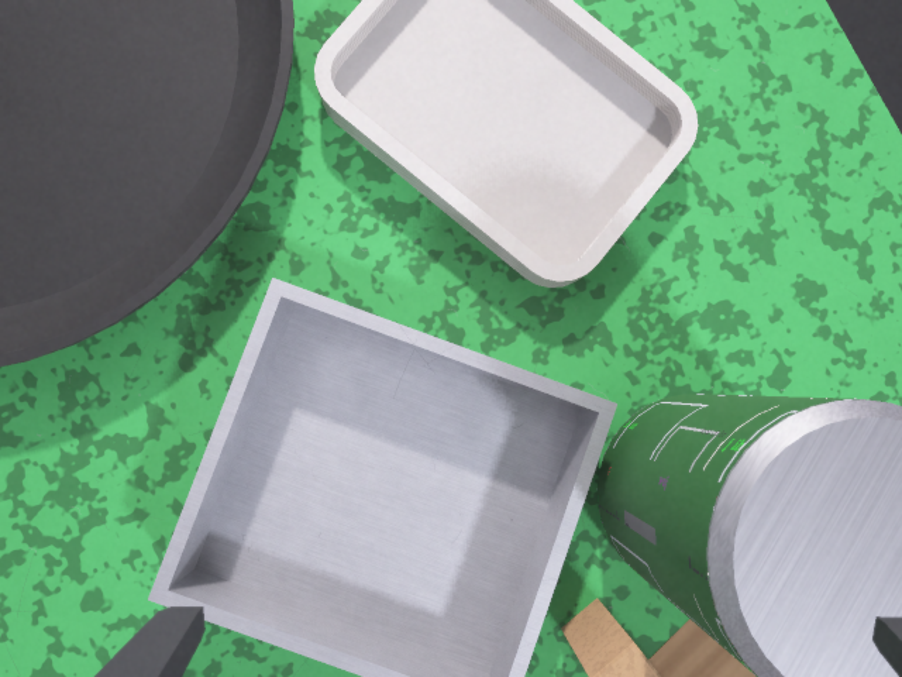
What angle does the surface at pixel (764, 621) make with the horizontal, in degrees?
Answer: 0
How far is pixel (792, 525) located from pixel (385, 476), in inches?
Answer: 6
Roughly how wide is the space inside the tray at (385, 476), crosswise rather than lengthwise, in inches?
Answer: 4
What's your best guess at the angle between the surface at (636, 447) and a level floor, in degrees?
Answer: 90
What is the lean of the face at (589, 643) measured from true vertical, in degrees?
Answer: 0
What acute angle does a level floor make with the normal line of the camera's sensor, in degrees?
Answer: 85
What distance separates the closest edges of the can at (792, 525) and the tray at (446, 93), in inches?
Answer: 2
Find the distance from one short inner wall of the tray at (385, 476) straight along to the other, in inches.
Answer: 4
